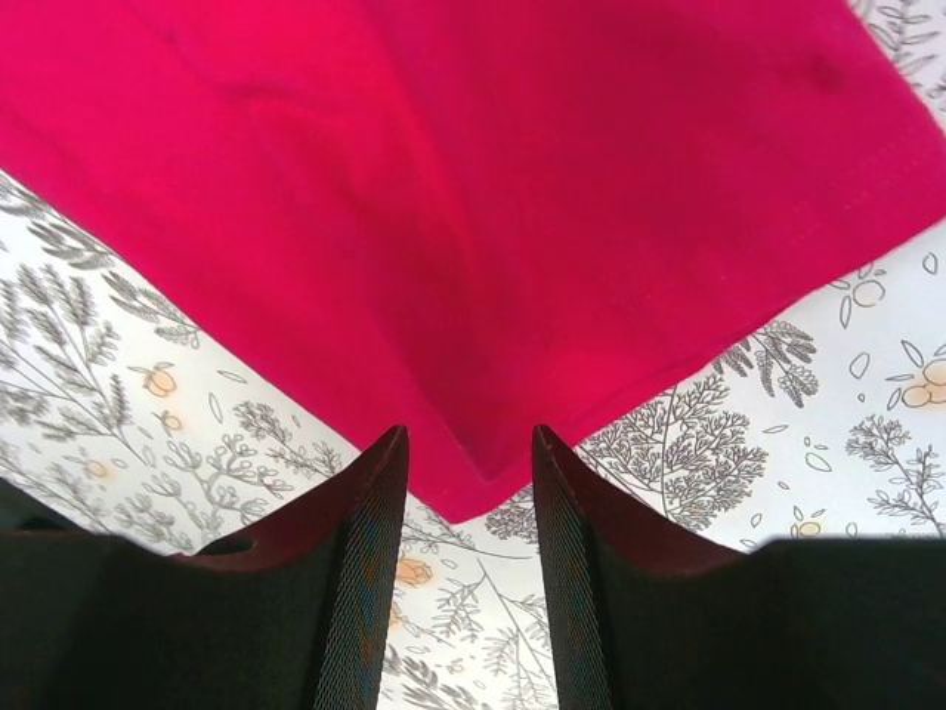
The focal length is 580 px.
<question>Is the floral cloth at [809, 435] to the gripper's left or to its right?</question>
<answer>right</answer>
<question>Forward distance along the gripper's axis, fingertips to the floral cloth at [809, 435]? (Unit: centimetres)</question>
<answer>2.3 centimetres</answer>
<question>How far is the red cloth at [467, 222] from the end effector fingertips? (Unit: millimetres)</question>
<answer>61 millimetres</answer>
